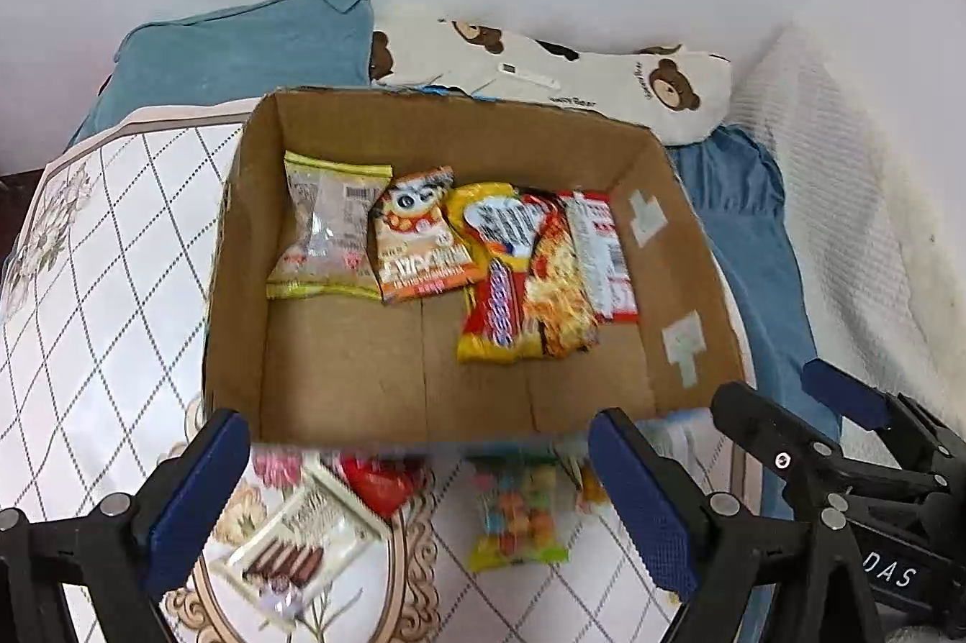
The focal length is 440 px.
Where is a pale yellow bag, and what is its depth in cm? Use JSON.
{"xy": [328, 236], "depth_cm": 31.7}
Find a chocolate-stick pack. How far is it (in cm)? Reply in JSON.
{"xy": [299, 546], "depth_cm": 27.4}
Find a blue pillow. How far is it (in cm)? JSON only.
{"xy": [242, 49], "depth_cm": 92.3}
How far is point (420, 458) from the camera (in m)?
0.293
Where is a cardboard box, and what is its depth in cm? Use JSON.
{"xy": [335, 395], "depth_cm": 31.2}
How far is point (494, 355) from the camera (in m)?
0.322
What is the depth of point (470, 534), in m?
0.295
